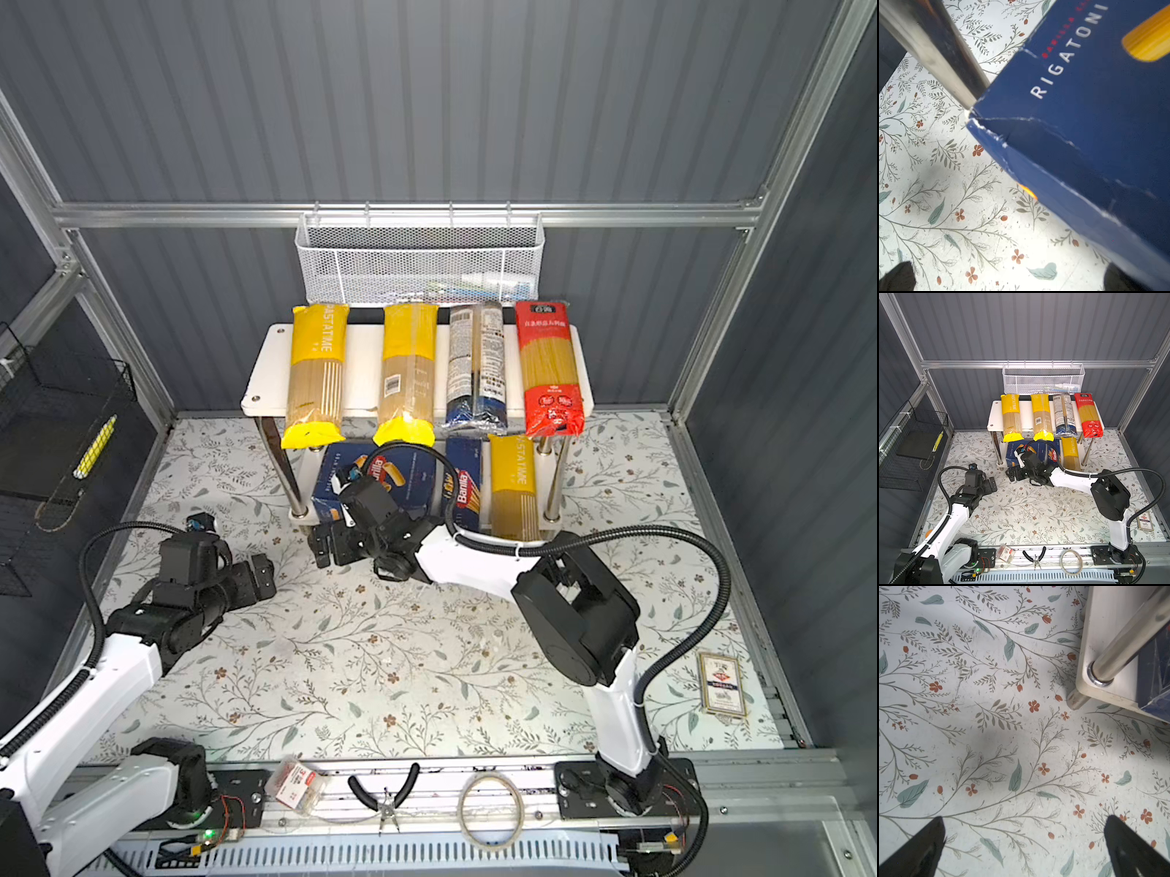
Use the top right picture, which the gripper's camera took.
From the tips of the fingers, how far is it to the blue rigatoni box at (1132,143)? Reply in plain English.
Approximately 3.0 inches.
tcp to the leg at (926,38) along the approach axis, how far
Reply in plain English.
1.9 inches from the fingertips.
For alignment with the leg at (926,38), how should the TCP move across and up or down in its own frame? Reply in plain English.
About 1.5 inches to the left and 3.8 inches up.
